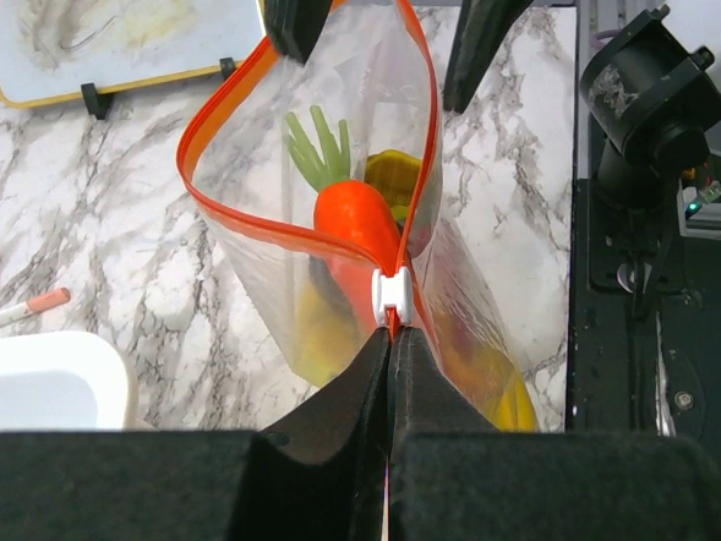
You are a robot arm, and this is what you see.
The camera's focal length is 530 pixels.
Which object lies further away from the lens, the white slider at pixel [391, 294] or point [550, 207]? point [550, 207]
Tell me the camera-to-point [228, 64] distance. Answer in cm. ~56.5 centimeters
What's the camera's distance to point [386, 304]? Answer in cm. ~14.0 centimeters
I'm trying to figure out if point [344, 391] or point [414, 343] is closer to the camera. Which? point [344, 391]
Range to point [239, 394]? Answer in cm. ~41.3 centimeters
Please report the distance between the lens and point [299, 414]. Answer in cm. ~8.8 centimeters
